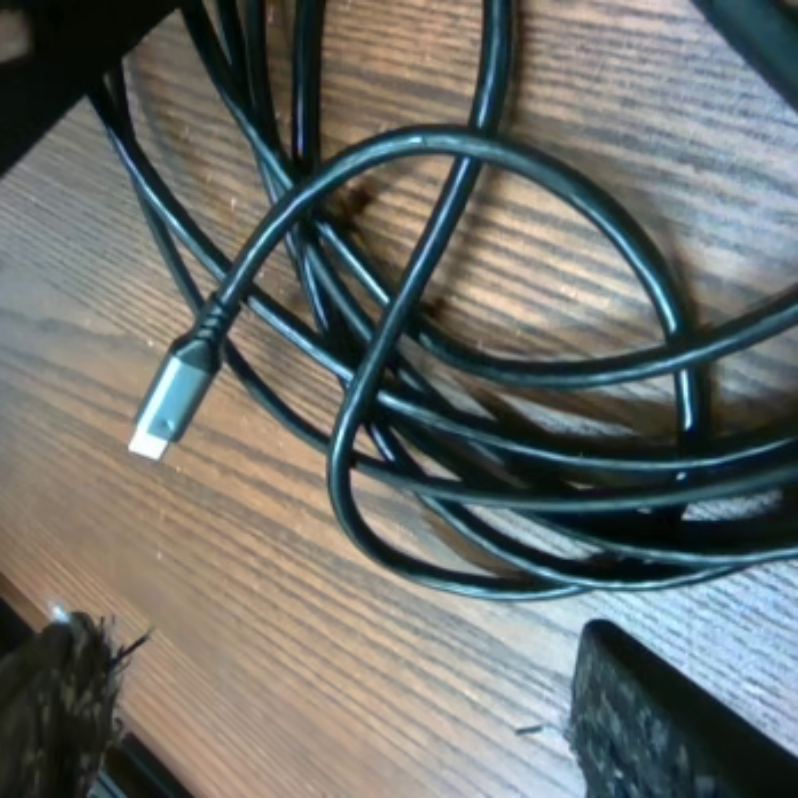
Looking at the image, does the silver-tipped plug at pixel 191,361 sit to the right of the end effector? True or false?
false
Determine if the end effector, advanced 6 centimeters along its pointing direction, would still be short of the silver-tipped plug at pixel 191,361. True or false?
true
